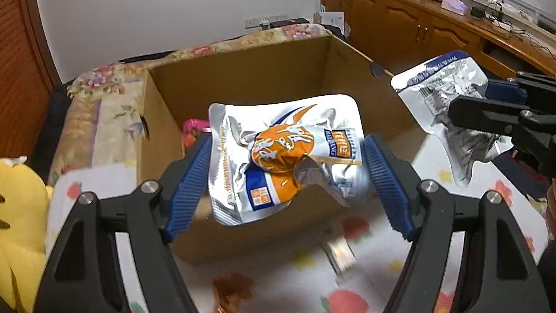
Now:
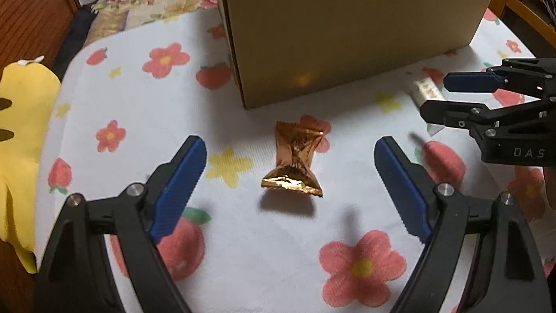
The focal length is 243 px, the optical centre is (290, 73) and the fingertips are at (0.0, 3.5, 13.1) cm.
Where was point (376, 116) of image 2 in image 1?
[292, 273]
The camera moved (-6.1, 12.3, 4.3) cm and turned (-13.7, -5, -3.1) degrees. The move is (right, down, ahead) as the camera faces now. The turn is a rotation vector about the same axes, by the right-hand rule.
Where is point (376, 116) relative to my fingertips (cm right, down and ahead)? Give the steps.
Same point in image 1: (292, 273)
Lens distortion: too large to triangulate
Estimated depth ≈ 19.0 cm
Right of the camera ≈ 7.1 cm
Down from the camera ≈ 3.6 cm
From the fingertips = (right, down, depth) - fingertips = (7.1, 3.6, 19.0) - (0.0, 3.5, 13.1) = (7.1, 0.1, 5.9) cm
Is that point where the fingertips would close? no
